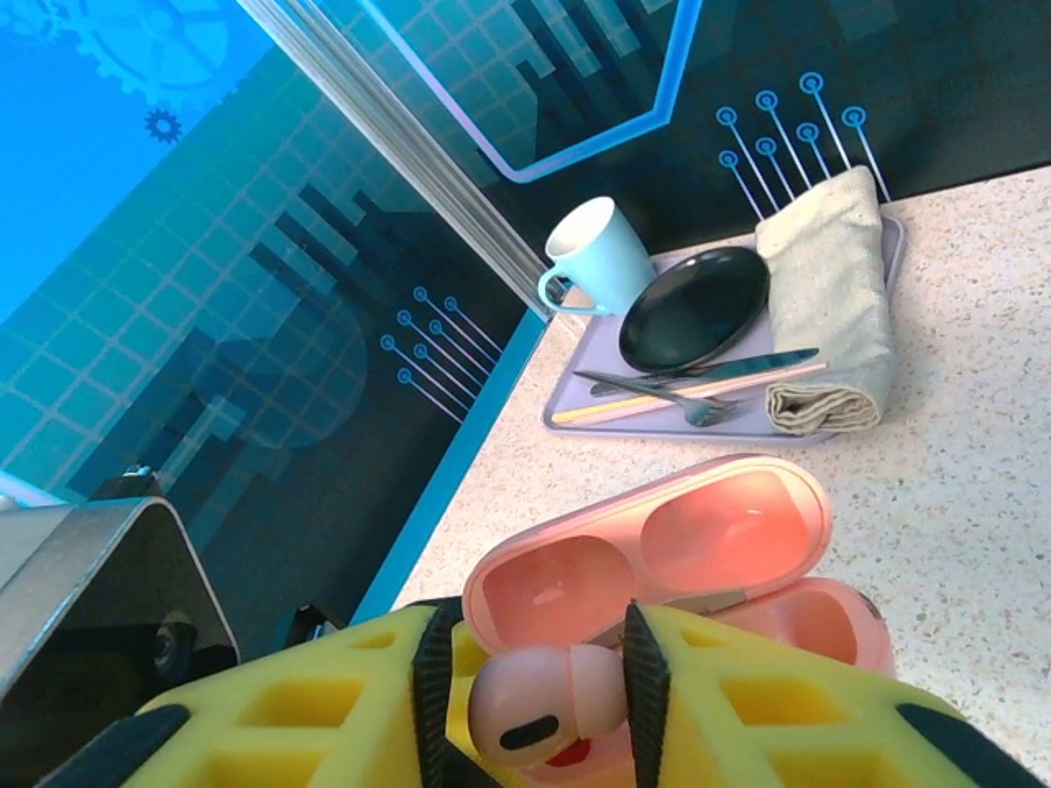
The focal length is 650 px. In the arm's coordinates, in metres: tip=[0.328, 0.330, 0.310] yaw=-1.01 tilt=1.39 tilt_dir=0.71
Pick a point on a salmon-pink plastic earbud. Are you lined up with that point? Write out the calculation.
Salmon-pink plastic earbud: pixel (542, 698)
Going straight down, the gripper lands at: (566, 658)
Offset right in the picture ≈ 0.003 m
Offset up in the picture ≈ -0.012 m
Picture right, in the arm's axes = (cos(yaw), sin(yaw)) = (cos(-1.01), sin(-1.01)) = (0.532, -0.847)
Picture up, in the arm's axes = (-sin(yaw), cos(yaw)) = (0.847, 0.532)
Move = offset right × picture right + offset up × picture up = 0.003 × (0.532, -0.847) + (-0.012) × (0.847, 0.532) = (-0.009, -0.009) m
Target = tip + move = (0.328, 0.330) + (-0.009, -0.009) = (0.319, 0.321) m
Length of the move = √((-0.009)² + (-0.009)²) = 0.013 m
Lined up (within 0.02 m)? 0.013 < 0.02, so yes
